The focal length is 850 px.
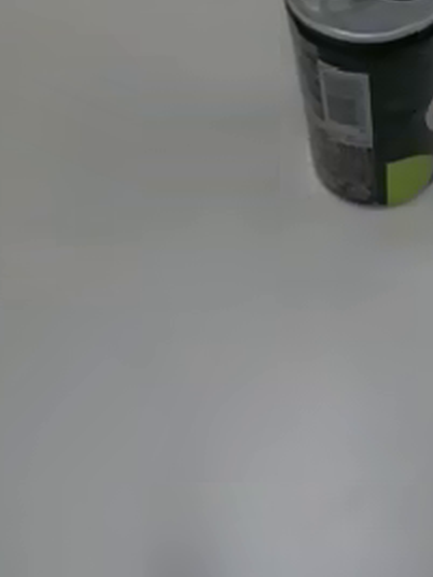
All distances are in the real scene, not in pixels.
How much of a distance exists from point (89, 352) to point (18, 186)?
8.3 centimetres

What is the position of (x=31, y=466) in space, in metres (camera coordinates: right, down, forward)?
(-0.065, 0.062, 0.306)

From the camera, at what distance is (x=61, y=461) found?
12.00 inches

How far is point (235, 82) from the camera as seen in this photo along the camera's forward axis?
355 mm

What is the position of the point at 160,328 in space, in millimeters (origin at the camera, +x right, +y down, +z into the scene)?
(-21, 14, 318)

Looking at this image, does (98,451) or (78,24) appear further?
(78,24)

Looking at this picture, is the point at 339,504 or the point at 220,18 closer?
the point at 339,504

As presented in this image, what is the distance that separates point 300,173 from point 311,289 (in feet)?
0.164

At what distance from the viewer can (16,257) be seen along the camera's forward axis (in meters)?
0.341

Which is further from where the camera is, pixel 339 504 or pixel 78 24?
pixel 78 24

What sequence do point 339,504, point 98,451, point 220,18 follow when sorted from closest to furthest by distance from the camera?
point 339,504, point 98,451, point 220,18

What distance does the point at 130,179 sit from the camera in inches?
13.61

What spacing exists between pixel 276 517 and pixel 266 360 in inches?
2.11

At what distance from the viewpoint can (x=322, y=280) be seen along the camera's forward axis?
1.026ft

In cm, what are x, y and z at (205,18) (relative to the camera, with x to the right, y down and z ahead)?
(-0.5, -12.2, 37.2)

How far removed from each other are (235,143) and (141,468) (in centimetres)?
13.3

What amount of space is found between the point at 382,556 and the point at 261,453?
0.051 m

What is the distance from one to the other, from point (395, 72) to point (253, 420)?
12.8 cm

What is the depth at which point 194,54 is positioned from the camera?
1.198 feet

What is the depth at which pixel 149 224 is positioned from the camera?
33.6 cm

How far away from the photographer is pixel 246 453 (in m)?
0.294

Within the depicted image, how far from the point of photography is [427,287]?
0.304 m

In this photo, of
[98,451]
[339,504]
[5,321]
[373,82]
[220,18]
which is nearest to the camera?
[373,82]
